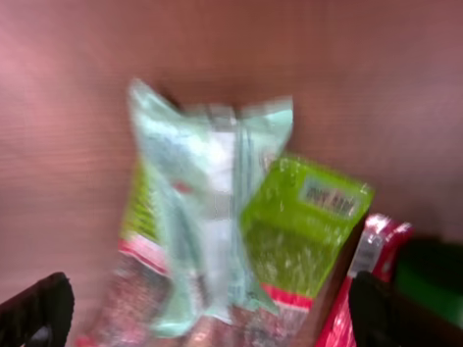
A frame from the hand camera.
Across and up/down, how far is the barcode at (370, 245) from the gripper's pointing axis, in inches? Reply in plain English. The alignment correction needed for the barcode at (370, 245) in gripper coordinates is 4.0 in right and 2.2 in down.
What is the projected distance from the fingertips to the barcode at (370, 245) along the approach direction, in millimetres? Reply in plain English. The forward distance from the fingertips along the approach axis to the barcode at (370, 245) is 93 mm.
